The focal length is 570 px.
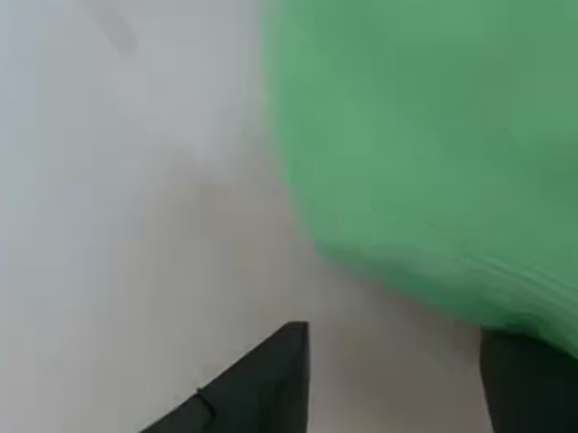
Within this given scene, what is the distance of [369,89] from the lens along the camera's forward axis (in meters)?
0.115

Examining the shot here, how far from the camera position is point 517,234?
0.353 ft

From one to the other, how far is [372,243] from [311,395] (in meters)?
0.035

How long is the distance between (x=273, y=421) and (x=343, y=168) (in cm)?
5.9

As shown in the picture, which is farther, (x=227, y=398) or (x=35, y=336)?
(x=35, y=336)

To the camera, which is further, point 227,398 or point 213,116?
point 213,116

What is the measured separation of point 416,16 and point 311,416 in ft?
0.278

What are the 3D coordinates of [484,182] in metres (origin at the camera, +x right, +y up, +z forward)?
(0.039, 0.007, 0.109)

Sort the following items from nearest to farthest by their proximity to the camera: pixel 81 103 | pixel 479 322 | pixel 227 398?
pixel 227 398, pixel 479 322, pixel 81 103

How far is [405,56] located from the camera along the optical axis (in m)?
0.113

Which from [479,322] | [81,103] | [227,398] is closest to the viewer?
[227,398]

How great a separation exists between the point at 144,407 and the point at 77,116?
66 millimetres

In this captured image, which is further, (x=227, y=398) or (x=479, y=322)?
(x=479, y=322)

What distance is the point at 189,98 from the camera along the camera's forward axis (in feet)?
0.409

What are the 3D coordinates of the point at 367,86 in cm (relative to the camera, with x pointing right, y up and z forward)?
(1.6, 2.6, 11.5)

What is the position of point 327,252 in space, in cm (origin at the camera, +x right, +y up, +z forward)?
(0.8, -0.8, 11.8)

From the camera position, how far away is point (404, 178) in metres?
0.113

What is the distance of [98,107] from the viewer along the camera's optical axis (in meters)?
0.129

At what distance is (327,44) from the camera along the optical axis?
11.7cm

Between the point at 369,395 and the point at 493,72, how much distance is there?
70 mm

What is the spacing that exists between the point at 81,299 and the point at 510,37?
0.106 meters

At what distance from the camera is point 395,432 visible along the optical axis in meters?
0.114

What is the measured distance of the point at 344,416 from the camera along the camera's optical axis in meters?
0.116
